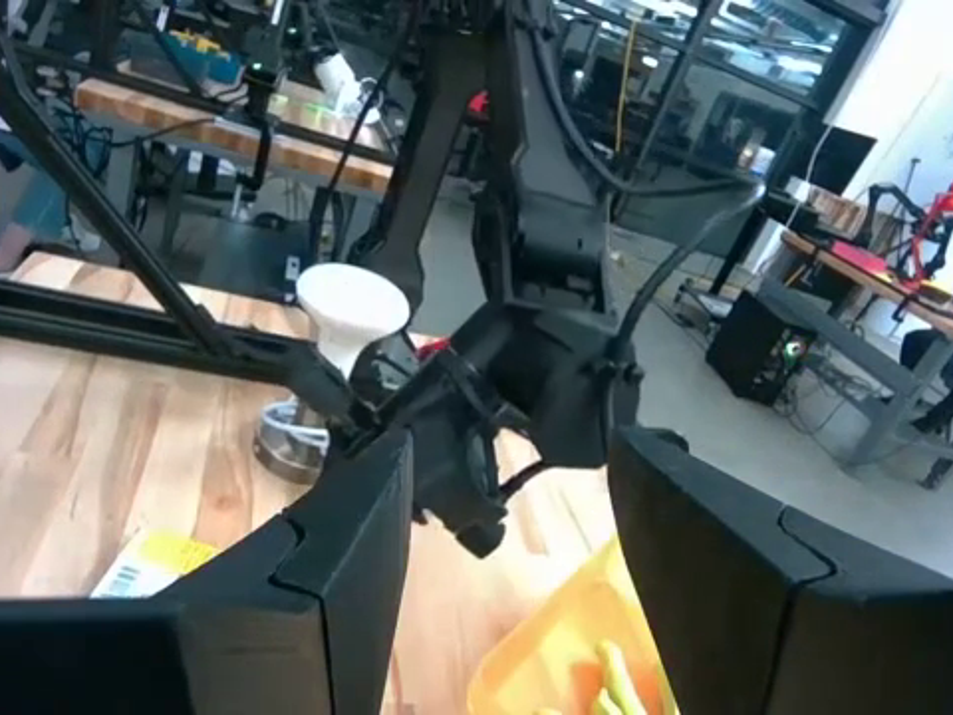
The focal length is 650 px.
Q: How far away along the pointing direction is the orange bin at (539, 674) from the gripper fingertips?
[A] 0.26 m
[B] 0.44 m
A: A
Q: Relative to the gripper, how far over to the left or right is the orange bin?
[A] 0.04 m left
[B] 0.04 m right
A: B
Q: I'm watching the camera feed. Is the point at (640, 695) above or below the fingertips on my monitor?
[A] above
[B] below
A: B
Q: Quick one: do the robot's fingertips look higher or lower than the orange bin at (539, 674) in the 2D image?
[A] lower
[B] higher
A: B
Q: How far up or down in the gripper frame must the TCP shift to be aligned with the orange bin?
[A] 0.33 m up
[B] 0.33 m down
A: B
